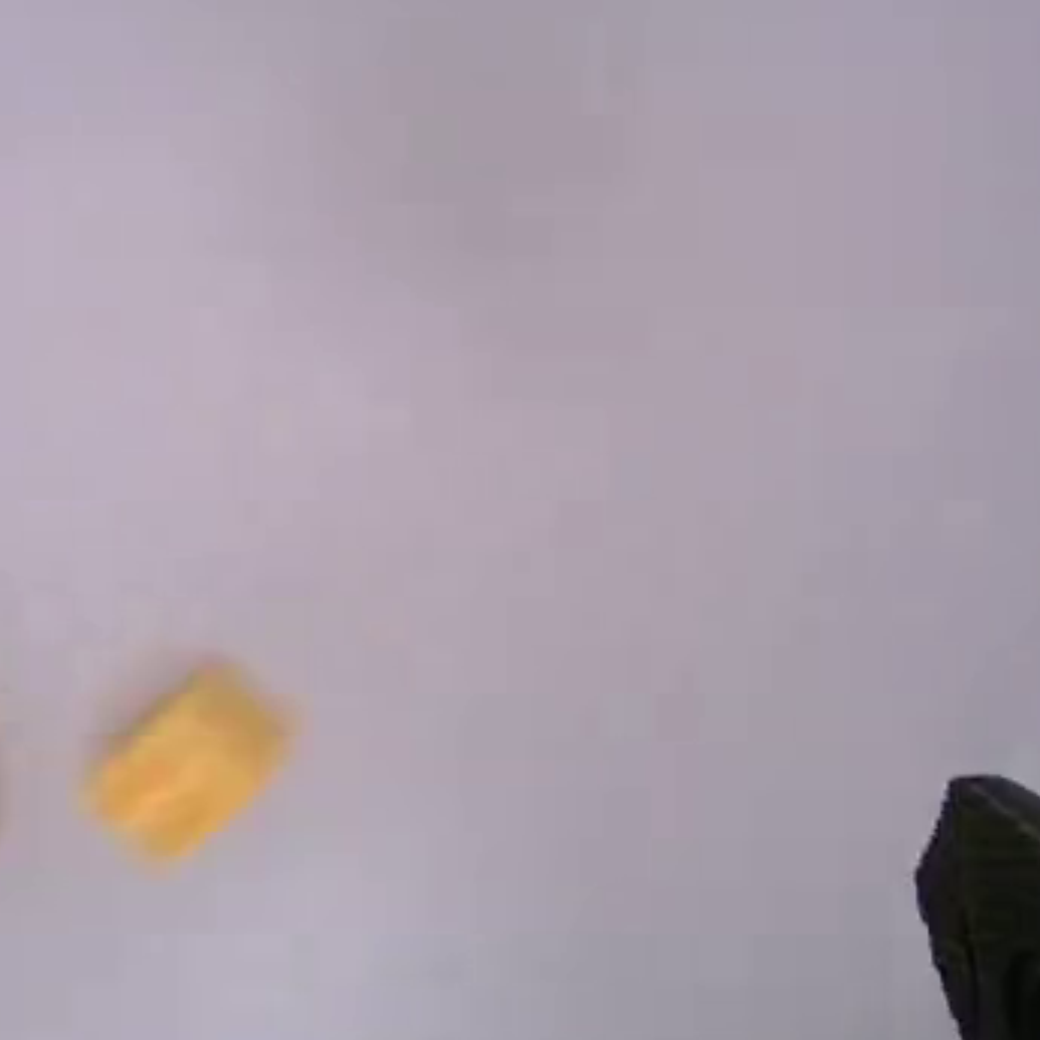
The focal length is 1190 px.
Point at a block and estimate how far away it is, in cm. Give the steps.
Location: (188, 761)
Endpoints: (116, 833), (261, 688)
Span in the image = √((261 − 116)² + (833 − 688)²) = 205 px
Actual span ≈ 5.4 cm
Distance from the camera = focal length × actual span ÷ span in the image = 1190 × 5.4 ÷ 205 = 31.3 cm
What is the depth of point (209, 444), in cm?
30.0
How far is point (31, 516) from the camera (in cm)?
30.9
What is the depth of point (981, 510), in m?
0.29
